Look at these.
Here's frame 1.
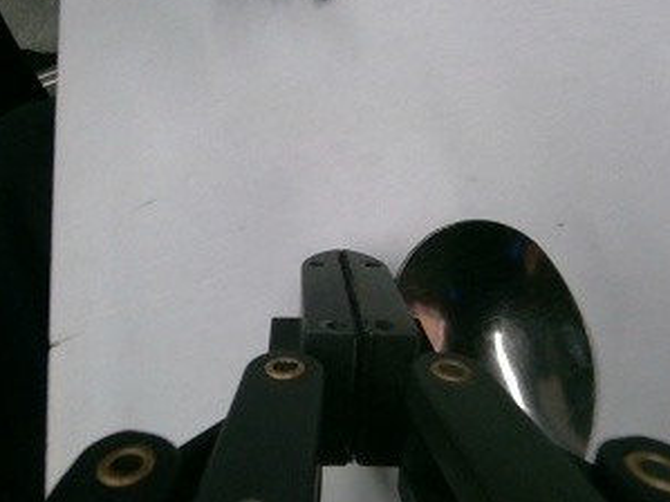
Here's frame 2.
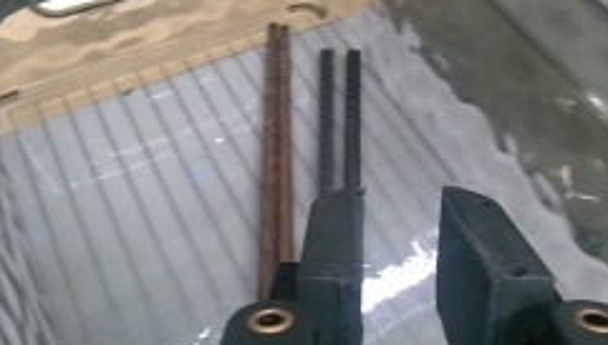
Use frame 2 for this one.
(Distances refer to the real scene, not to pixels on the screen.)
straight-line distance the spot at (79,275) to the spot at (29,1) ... 10 centimetres
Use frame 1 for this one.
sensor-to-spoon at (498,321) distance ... 9 centimetres
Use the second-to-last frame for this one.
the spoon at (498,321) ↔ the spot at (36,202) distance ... 22 centimetres
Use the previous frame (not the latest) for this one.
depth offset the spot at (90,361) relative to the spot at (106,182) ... -2 centimetres
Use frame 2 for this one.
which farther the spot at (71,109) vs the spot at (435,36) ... The spot at (71,109)
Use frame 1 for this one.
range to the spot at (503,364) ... 9 centimetres
